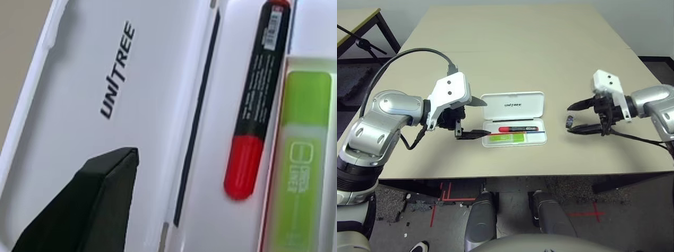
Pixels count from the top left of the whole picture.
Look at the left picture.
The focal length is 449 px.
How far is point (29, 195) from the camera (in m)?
0.18
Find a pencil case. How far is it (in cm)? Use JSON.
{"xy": [75, 108], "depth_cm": 20.5}
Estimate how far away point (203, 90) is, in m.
0.27
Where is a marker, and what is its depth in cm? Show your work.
Pixel: (256, 95)
Edge pixels: (242, 96), (273, 103)
Span in pixels = sqrt((273 - 242)^2 + (103 - 96)^2) = 32 px
Physical span: about 1.8 cm
Distance = focal length * physical span / span in pixels = 449 * 1.8 / 32 = 25.3 cm
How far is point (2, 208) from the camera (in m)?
0.18
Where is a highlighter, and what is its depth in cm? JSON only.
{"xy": [302, 170], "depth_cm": 23.3}
